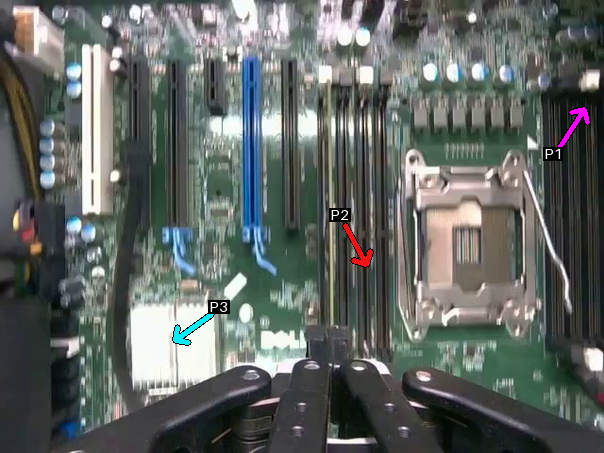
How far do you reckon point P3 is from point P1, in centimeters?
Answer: ~25.4 centimetres.
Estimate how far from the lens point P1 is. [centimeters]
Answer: ~20.1 centimetres.
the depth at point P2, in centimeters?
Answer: ~20.0 centimetres.
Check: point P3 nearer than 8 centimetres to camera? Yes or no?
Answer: No.
